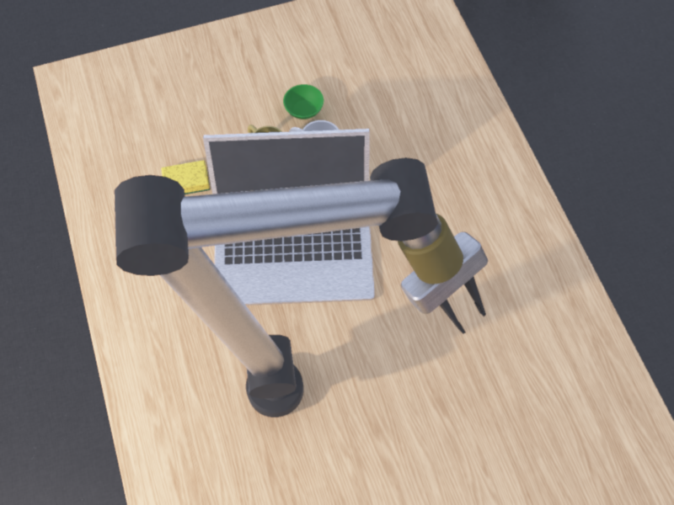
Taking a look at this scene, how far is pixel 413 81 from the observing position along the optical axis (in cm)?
178.9

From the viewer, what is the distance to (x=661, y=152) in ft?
8.331

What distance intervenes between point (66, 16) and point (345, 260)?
67.81 inches

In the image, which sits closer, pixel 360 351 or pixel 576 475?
pixel 576 475

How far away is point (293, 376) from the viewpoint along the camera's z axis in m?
1.347

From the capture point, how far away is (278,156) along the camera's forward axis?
5.049ft

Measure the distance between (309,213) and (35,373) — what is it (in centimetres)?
151.9

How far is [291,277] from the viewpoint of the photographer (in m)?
1.569

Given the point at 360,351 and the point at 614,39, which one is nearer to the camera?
the point at 360,351

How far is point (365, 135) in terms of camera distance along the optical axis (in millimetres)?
1512

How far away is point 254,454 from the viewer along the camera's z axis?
1.432 meters

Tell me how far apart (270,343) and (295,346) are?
0.859 feet

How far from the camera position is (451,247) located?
1.145 m

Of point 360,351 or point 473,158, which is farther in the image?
point 473,158

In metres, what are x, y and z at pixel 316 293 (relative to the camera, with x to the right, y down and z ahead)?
(-0.039, 0.077, 1.554)

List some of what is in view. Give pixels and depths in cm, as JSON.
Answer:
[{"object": "bowl", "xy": [303, 101], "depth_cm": 176.1}, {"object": "sponge", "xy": [189, 176], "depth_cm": 165.1}]

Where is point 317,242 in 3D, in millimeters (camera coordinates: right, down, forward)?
(-38, -19, 1600)

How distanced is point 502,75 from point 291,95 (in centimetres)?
114.4
